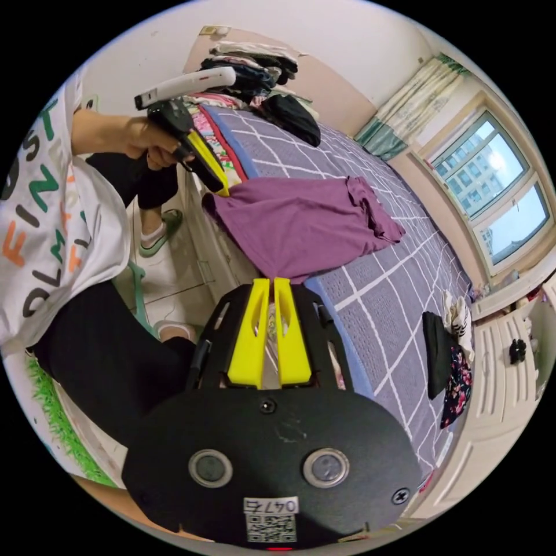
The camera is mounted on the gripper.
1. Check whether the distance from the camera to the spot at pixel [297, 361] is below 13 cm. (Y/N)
Y.
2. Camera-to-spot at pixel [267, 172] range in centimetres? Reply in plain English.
That's 32 cm.
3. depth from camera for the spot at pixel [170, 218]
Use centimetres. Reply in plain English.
About 64 cm.
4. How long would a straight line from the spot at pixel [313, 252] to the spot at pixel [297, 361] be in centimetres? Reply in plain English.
Estimated: 23 cm.
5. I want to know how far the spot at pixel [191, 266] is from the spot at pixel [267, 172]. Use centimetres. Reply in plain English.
Approximately 54 cm.
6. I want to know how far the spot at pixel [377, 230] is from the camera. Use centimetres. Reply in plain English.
It's 41 cm away.
